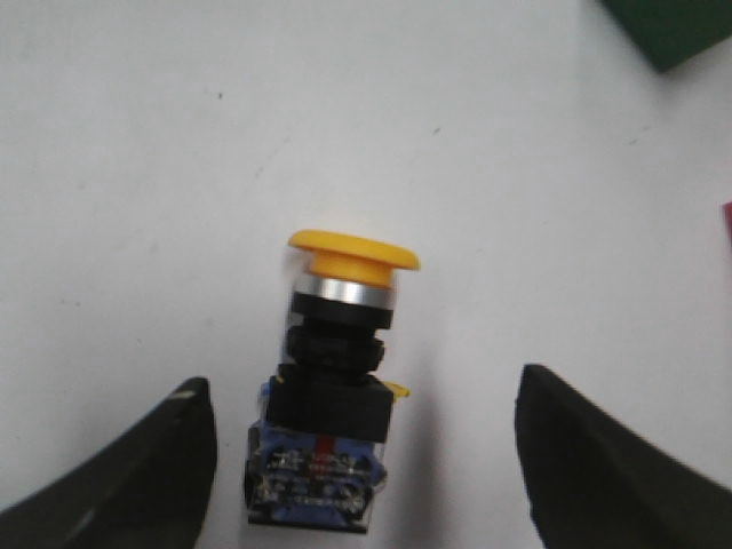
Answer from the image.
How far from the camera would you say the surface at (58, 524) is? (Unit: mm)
66 millimetres
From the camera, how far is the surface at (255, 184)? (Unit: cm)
17.3 centimetres
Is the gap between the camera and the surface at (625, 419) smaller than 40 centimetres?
Yes
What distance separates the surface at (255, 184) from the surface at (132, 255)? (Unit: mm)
41 millimetres
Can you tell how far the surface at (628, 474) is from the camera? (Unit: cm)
7.5 centimetres
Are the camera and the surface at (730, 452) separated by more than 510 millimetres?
No
